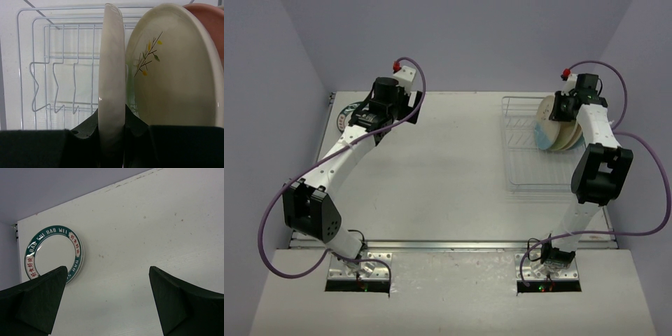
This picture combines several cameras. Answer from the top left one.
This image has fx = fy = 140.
[request] Guess how far the white plate located at (111, 70) is from the lens.
[reply] 8.7 cm
[request] depth check: the spot at (201, 54) beyond the spot at (88, 89)?
[reply] No
[request] Distance of the spot at (127, 116) from the lens?
[reply] 10.3 cm
[request] What's the range from the camera to the spot at (129, 136)?
[reply] 6.2 cm
